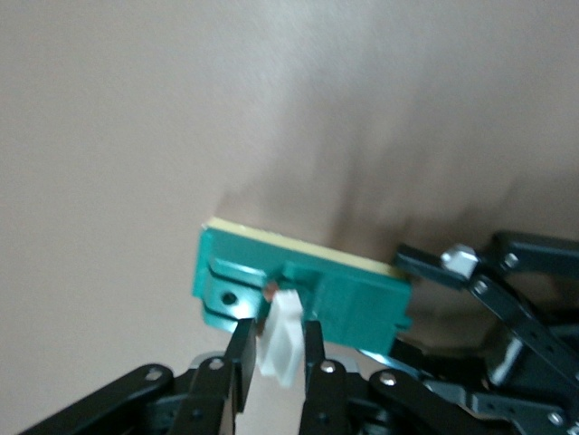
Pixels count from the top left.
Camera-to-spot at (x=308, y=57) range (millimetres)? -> 178
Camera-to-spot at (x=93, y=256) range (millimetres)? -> 232
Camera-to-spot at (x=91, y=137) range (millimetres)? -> 207
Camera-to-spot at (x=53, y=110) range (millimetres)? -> 206
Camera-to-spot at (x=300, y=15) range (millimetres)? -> 173
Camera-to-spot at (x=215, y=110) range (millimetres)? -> 192
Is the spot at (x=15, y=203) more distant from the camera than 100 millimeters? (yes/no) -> yes
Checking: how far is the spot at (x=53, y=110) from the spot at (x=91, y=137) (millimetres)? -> 27
